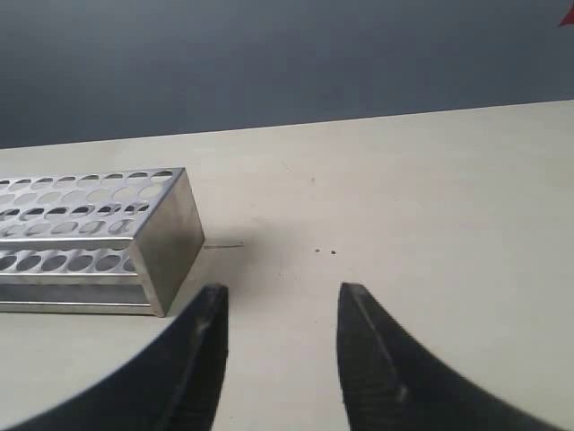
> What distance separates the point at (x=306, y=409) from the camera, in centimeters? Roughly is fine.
29
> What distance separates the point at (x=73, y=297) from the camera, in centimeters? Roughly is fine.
38
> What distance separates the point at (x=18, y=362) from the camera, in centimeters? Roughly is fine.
36
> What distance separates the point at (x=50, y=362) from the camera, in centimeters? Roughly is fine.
36
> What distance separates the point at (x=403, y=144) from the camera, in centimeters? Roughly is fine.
59
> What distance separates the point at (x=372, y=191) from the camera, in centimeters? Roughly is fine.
50
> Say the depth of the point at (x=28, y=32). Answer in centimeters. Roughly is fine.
81
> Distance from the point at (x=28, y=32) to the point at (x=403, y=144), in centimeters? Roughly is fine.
70
